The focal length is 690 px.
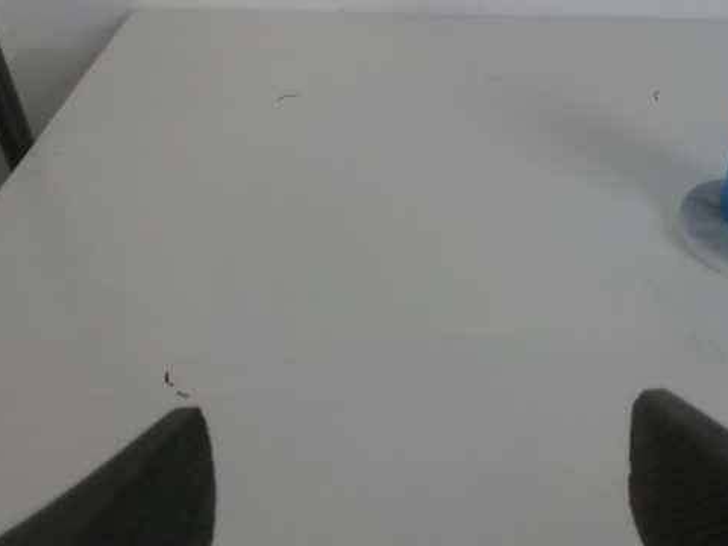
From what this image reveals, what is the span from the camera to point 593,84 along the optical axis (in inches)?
18.76

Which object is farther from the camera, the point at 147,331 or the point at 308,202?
the point at 308,202

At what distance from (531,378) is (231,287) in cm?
14.2

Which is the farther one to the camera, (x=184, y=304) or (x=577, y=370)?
(x=184, y=304)

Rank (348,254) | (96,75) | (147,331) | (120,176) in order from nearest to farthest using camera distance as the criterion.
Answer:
(147,331)
(348,254)
(120,176)
(96,75)

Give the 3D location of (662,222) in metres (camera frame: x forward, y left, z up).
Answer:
(0.354, -0.157, 0.027)

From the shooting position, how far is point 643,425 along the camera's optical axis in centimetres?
11.0

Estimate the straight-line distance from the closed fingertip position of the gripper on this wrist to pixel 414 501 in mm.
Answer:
129

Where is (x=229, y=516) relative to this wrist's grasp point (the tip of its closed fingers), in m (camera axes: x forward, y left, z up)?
(0.118, 0.056, -0.051)

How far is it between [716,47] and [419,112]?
259 millimetres

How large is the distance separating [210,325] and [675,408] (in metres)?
0.230

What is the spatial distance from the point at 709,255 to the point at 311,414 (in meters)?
0.207

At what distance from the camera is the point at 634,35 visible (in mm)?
540

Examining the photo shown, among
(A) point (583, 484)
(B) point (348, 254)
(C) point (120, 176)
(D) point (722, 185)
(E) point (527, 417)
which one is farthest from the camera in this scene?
(C) point (120, 176)

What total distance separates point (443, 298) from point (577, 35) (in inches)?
13.12

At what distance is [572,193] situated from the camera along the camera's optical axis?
375 millimetres

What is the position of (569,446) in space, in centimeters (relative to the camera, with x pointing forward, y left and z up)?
(25.2, -7.6, -6.5)

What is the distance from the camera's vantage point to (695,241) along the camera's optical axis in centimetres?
33.3

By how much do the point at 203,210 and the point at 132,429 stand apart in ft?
0.454

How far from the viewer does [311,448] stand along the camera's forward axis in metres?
0.255

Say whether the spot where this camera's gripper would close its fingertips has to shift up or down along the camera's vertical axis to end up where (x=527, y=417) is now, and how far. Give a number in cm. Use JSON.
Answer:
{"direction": "down", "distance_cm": 2.5}

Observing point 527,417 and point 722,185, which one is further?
point 722,185

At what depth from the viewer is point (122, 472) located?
0.310 feet

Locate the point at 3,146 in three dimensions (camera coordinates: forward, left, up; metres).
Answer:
(0.406, 0.204, 0.072)

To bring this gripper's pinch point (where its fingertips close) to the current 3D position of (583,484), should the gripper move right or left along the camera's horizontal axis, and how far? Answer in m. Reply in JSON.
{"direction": "right", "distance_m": 0.067}

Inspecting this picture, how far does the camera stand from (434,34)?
547 millimetres

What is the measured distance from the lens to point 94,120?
0.442 meters
